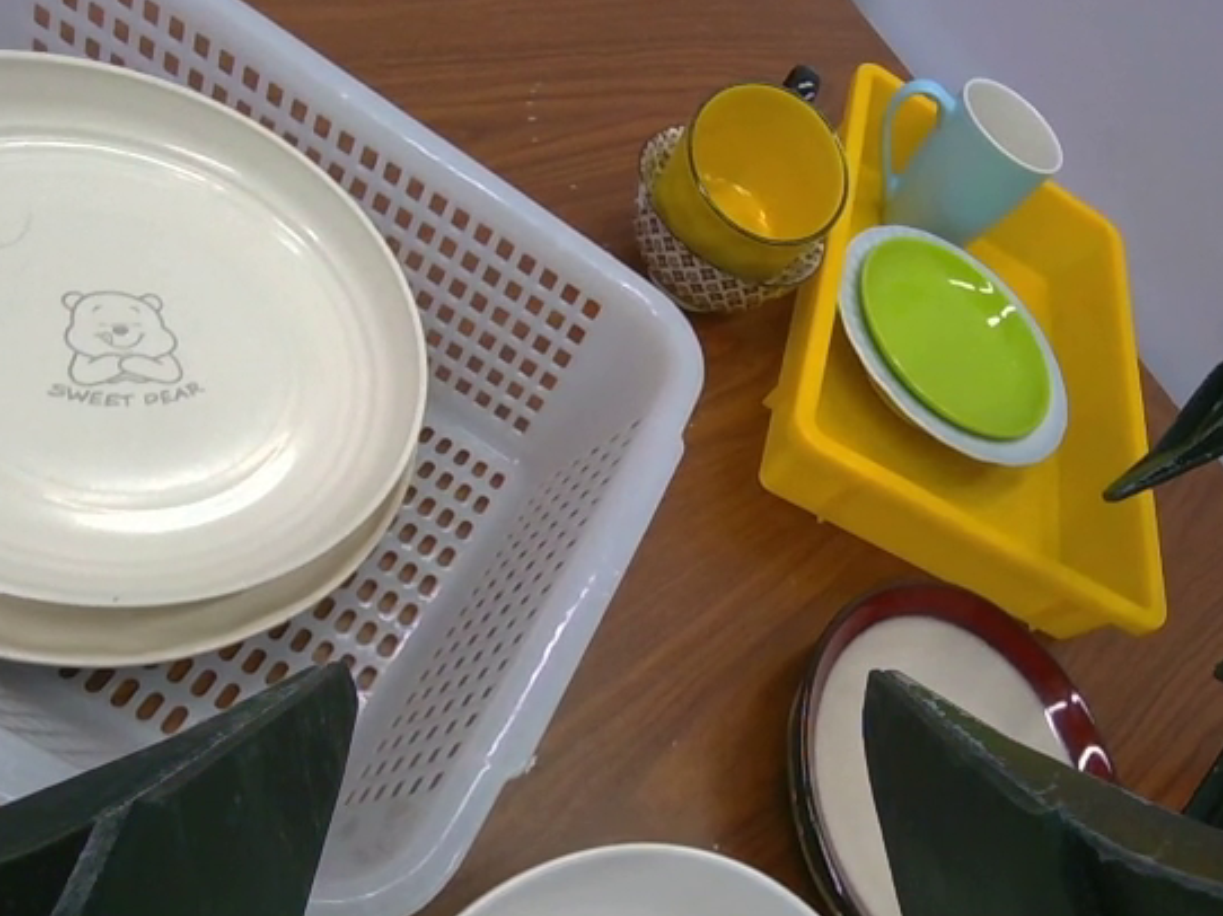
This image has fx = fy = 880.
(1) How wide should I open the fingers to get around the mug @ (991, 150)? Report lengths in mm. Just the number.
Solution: 117
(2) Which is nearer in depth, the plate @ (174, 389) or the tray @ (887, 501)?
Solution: plate
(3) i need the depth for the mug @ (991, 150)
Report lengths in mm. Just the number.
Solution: 555
